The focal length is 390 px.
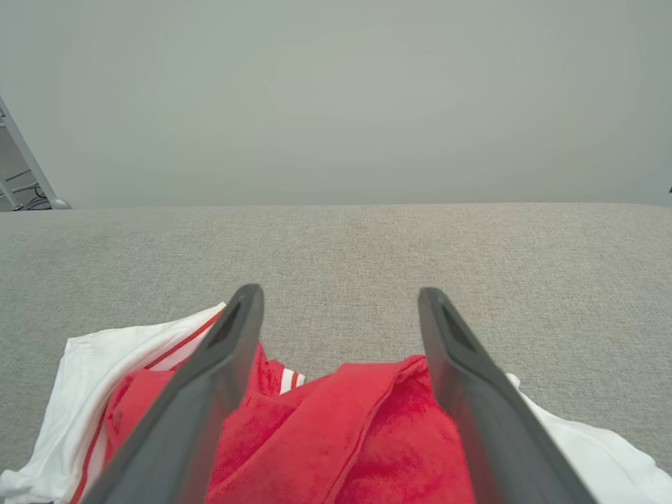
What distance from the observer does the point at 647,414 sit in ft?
0.761

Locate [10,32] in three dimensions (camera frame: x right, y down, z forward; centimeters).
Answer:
(-52.5, -35.6, 60.1)

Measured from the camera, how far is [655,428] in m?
0.226

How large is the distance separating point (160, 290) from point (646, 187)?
709mm

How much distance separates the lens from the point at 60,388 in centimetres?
26.5

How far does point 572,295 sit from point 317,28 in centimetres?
46.0

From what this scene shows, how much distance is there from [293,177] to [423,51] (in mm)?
284

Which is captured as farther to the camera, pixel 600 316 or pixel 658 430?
pixel 600 316

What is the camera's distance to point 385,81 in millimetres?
567

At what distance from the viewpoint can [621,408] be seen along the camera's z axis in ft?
0.775

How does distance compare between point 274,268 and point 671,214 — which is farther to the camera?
point 671,214

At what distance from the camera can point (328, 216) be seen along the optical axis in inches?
17.79

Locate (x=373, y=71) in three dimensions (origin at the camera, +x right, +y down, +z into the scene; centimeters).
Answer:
(5.3, -25.8, 56.2)

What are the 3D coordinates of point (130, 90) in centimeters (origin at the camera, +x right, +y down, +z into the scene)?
(-33.8, -26.7, 63.3)

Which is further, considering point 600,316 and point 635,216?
point 635,216

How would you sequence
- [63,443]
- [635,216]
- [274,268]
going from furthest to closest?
[635,216] → [274,268] → [63,443]

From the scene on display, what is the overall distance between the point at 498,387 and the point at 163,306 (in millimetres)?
310

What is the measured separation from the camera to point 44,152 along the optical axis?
74.5 centimetres

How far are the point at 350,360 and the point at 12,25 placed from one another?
75.7cm

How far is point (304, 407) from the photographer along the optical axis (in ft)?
0.533

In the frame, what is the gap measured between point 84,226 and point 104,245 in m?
0.078

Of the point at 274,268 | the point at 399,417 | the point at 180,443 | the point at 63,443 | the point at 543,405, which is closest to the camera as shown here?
the point at 180,443

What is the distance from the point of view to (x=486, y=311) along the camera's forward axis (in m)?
0.304
